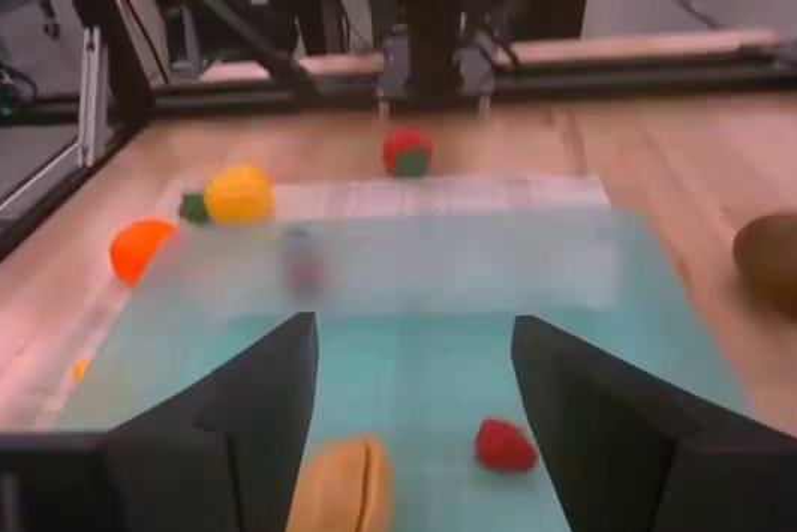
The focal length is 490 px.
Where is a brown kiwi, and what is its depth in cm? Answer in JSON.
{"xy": [793, 246], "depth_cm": 25.8}
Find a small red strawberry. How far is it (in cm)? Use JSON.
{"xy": [507, 454], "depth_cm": 21.0}
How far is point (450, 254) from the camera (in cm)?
28.2
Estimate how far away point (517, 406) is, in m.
0.248
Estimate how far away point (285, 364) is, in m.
0.081
